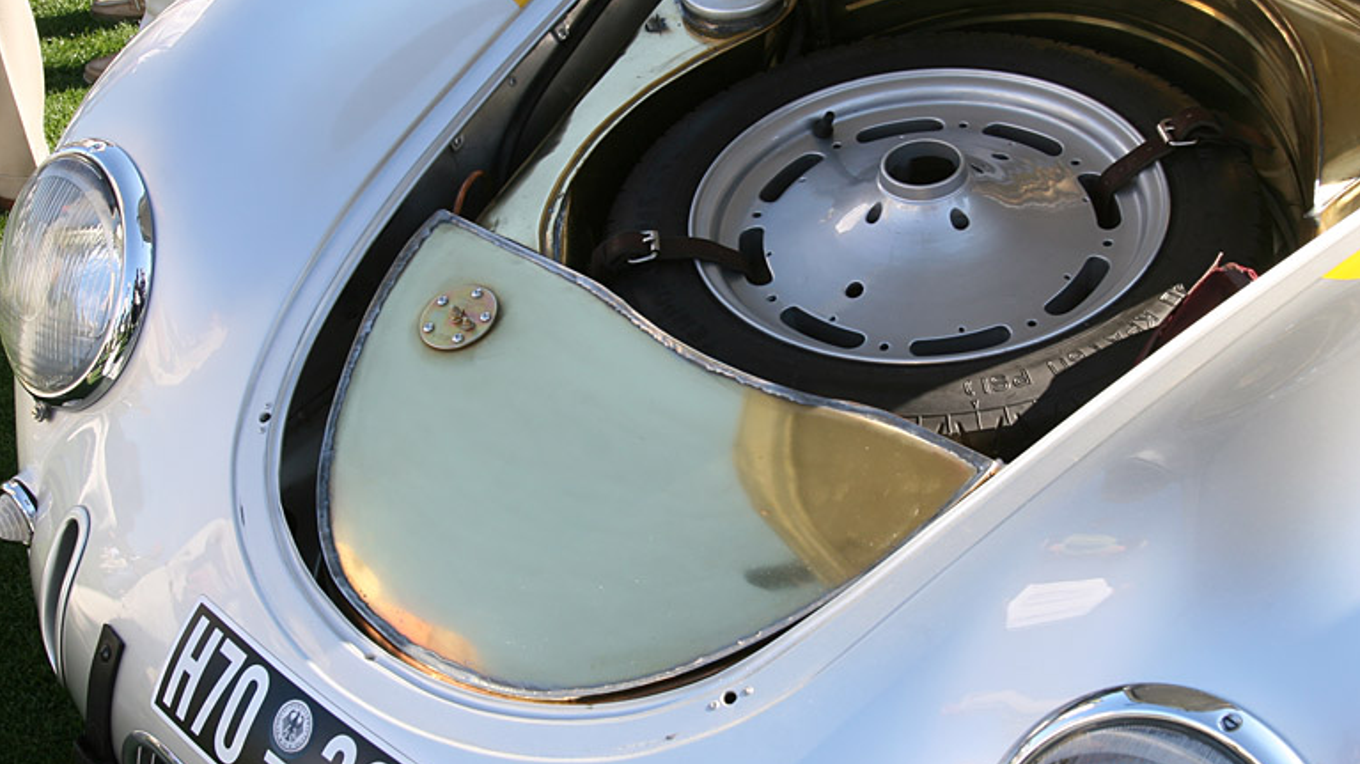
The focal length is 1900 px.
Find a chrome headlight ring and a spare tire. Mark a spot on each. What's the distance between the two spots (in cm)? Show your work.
Chrome headlight ring: pixel (91, 282), depth ≈ 154.8 cm
Spare tire: pixel (933, 226), depth ≈ 165.1 cm
Difference across the image ≈ 69.5 cm
Depth difference = 165.1 - 154.8 = 10.3 cm
Total distance = √(difference across the image² + depth difference²) = √(69.5² + 10.3²) = 70.3 cm
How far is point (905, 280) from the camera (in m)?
1.65
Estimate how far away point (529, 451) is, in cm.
144.9
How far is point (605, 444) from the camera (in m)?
1.44
